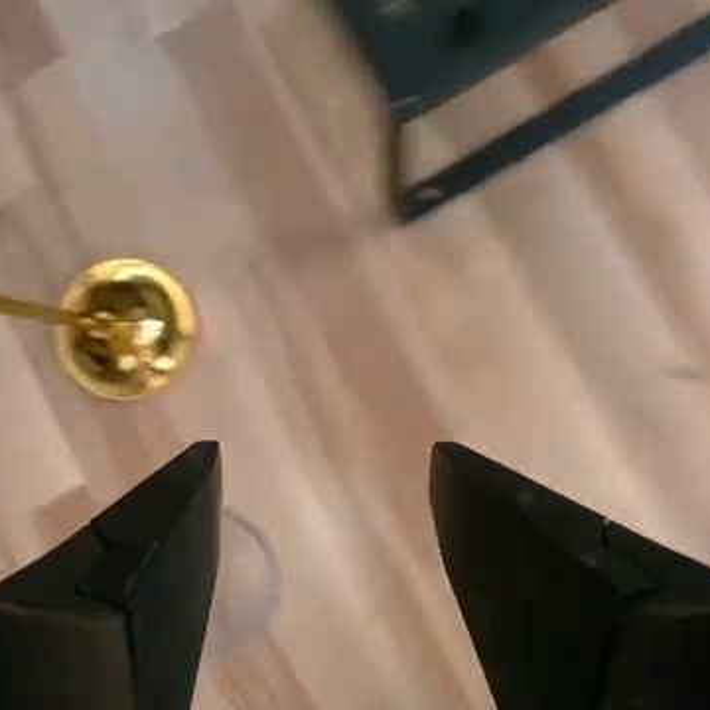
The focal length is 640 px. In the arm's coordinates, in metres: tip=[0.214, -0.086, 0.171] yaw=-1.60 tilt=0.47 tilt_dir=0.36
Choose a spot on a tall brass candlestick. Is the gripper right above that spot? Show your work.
Tall brass candlestick: at (127, 318)
Going straight down, the gripper lands at: (377, 427)
Gap right in the image: about -0.118 m
Gap up in the image: about 0.051 m
Image right, in the arm's axes = (cos(yaw), sin(yaw)) = (cos(-1.60), sin(-1.60)) = (-0.029, -1.000)
Image up, in the arm's axes = (-sin(yaw), cos(yaw)) = (1.000, -0.029)
Move = gap right * image right + gap up * image up = -0.118 * (-0.029, -1.000) + 0.051 * (1.000, -0.029) = (0.054, 0.117) m
Target = tip + move = (0.214, -0.086) + (0.054, 0.117) = (0.268, 0.031) m
Length of the move = sqrt(0.054^2 + 0.117^2) = 0.129 m
Lined up (within 0.02 m)? 0.129 >= 0.02, so no
